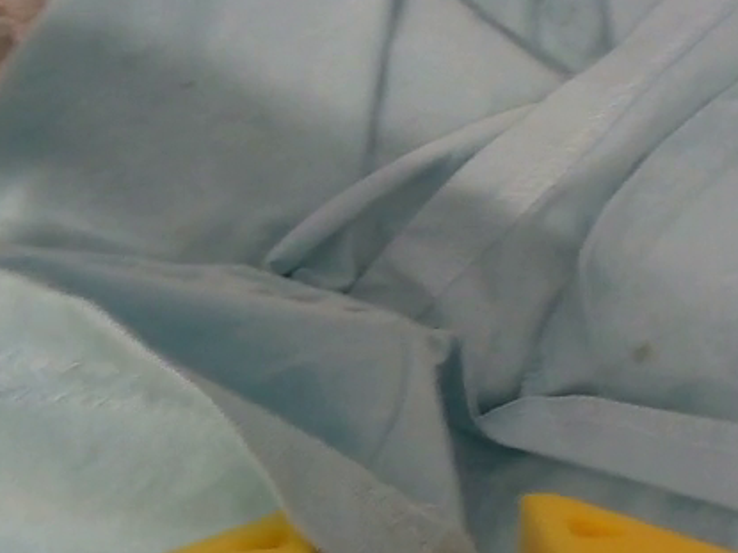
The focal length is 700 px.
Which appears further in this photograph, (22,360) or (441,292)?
(441,292)

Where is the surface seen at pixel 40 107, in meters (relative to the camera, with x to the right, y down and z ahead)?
(-0.092, -0.047, 0.200)

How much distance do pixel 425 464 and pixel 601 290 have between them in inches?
3.56

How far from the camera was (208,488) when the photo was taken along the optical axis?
0.087 meters

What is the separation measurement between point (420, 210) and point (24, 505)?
0.413 feet

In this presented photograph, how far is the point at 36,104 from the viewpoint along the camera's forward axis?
0.656 feet

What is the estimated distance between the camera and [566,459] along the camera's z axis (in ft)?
0.542

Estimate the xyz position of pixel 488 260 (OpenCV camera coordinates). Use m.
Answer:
(0.033, -0.004, 0.189)

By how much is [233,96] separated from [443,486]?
13.5 centimetres

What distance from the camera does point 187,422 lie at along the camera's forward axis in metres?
0.086

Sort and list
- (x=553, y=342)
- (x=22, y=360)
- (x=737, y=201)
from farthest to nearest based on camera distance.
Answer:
(x=737, y=201) > (x=553, y=342) > (x=22, y=360)

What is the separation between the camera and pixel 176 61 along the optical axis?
204 millimetres

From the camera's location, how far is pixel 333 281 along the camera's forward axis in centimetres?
19.9

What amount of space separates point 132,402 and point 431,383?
0.191ft

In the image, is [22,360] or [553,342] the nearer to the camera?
[22,360]

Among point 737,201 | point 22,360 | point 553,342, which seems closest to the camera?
point 22,360

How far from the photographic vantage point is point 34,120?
7.91 inches

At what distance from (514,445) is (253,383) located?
0.261 feet

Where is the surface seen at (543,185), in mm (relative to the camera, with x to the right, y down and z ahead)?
(47, -25, 186)

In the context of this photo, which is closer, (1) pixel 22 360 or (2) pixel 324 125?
(1) pixel 22 360

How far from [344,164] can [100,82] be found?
0.073 m

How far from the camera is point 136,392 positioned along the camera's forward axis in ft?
0.278

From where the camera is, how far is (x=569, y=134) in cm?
18.9
